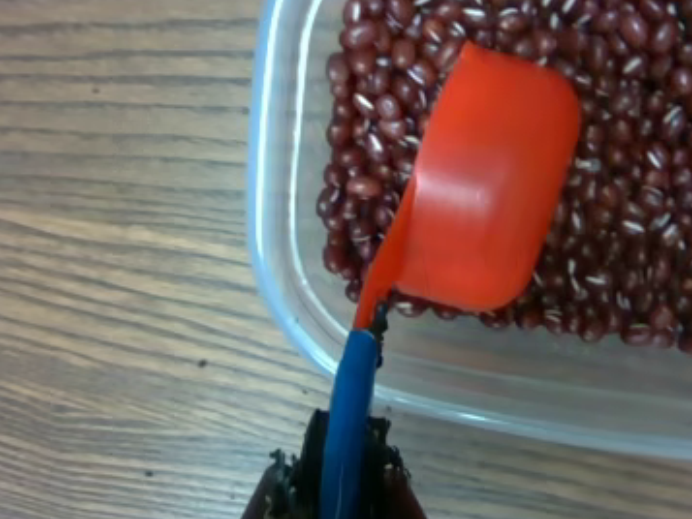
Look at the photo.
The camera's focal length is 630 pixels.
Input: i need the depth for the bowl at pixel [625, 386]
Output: About 0.201 meters
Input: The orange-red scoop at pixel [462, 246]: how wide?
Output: About 0.033 meters
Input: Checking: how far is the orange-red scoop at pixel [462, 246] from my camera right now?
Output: About 0.138 meters
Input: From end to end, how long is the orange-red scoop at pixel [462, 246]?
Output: About 0.057 meters
